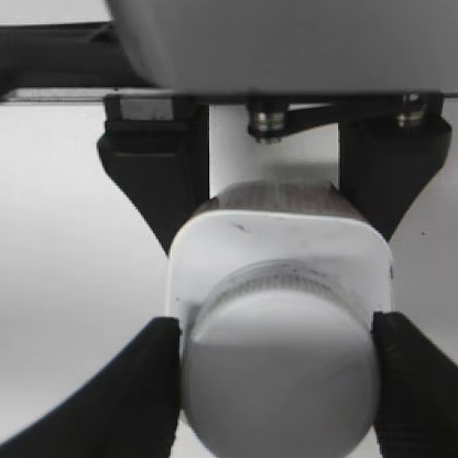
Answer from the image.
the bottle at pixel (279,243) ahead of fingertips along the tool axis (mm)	17
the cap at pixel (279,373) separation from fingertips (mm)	18
